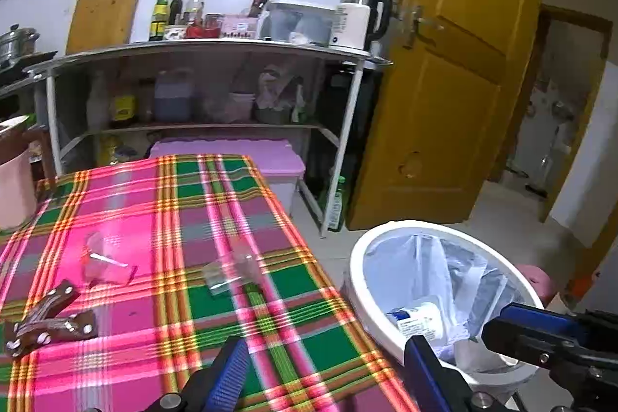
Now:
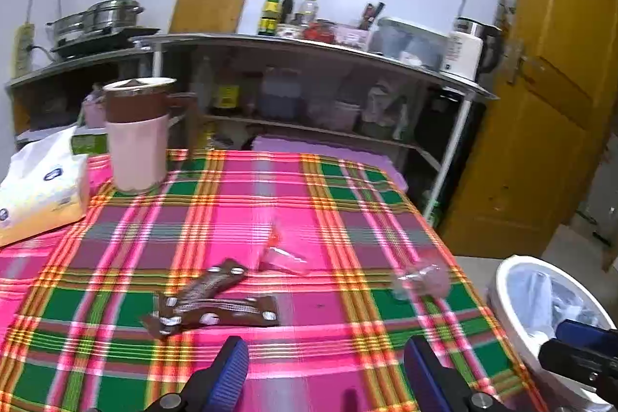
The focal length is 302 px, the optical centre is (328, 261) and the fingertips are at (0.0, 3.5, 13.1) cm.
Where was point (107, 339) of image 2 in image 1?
out of view
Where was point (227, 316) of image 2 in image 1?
[56, 334]
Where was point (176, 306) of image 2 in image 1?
[17, 331]
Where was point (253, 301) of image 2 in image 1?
[73, 317]
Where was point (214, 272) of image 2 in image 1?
[51, 294]
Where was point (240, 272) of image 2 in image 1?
[70, 291]
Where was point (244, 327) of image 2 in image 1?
[71, 342]
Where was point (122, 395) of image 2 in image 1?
out of view
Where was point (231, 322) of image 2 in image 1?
[60, 339]
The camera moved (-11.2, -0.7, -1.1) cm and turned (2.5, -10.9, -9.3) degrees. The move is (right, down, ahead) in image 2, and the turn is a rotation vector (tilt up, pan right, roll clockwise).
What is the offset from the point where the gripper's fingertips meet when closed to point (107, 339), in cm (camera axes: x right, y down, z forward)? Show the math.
Match in image 1: out of view, so can't triangulate
Estimated depth ~ 16.6 cm
Right of the camera ~ -15.7 cm
Down from the camera ~ 5.5 cm
From the fingertips = (right, down, depth) - fingertips = (-15.7, 5.5, 16.6) - (0.0, 3.5, 13.1) = (-15.7, 2.0, 3.5) cm
Between the fingers? no
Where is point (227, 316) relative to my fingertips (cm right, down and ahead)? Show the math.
Match in image 1: (56, 334)
Lens distortion: too large to triangulate
Estimated depth ~ 20.0 cm
Right of the camera ~ -7.0 cm
Down from the camera ~ 3.9 cm
From the fingertips = (right, down, depth) - fingertips = (-7.0, 3.9, 20.0) - (0.0, 3.5, 13.1) = (-7.0, 0.4, 6.9) cm
Between the fingers? no
